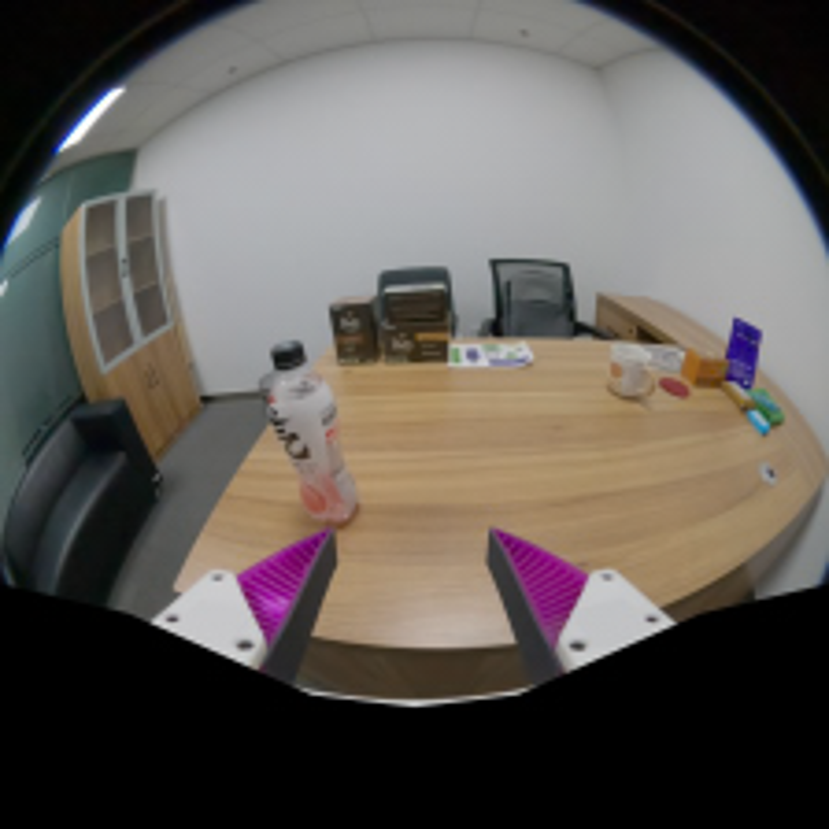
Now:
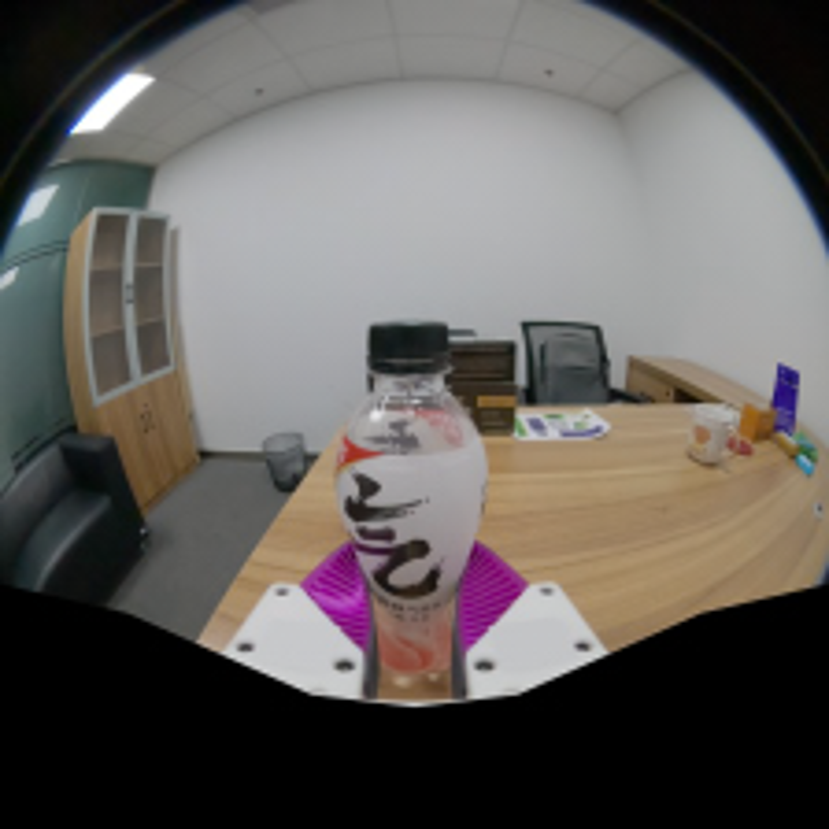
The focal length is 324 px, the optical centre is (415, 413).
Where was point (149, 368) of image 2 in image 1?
[149, 329]
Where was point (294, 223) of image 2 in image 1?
[274, 180]
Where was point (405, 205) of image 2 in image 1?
[379, 155]
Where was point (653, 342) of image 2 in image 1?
[629, 280]
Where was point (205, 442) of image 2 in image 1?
[206, 388]
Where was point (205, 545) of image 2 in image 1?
[213, 481]
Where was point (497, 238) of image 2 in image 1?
[469, 181]
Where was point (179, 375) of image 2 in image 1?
[177, 330]
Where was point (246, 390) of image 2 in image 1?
[240, 335]
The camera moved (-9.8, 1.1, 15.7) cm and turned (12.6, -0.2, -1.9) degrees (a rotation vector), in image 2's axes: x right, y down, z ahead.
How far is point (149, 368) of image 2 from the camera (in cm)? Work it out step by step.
Same point in image 1: (149, 329)
Lens distortion: too large to triangulate
Estimated depth ~ 151.3 cm
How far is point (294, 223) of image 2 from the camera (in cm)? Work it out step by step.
Same point in image 1: (274, 180)
Lens distortion: too large to triangulate
Estimated depth ~ 154.3 cm
